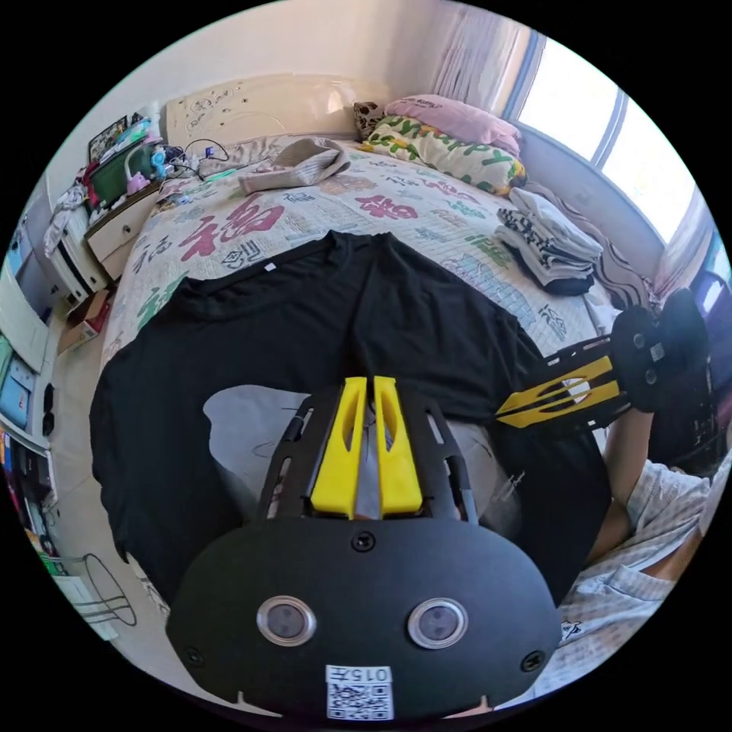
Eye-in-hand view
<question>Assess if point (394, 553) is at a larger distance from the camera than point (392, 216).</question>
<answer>No</answer>
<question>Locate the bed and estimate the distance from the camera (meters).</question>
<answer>(426, 205), 0.415 meters</answer>
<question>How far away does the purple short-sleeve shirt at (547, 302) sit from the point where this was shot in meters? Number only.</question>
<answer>Not in the image</answer>
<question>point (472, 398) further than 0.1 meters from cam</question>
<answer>Yes</answer>
